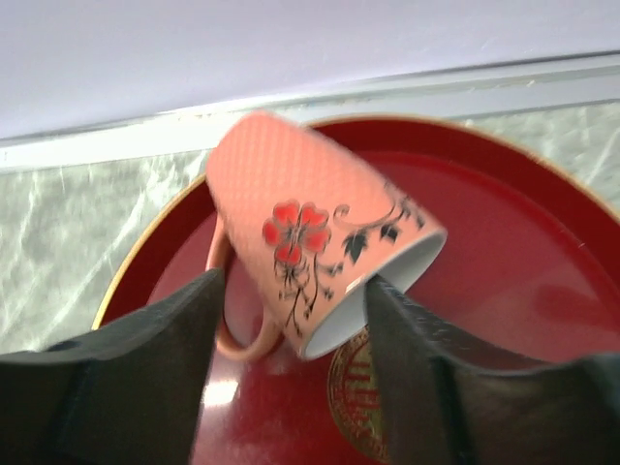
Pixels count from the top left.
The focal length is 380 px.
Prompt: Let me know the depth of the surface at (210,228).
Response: 22.3 cm.

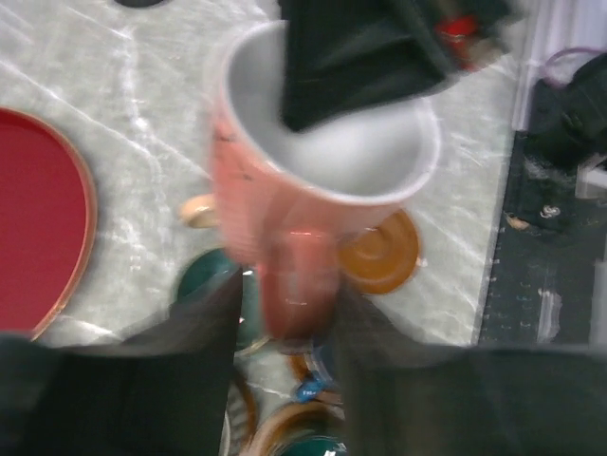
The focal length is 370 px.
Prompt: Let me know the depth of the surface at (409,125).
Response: 14.2 cm.

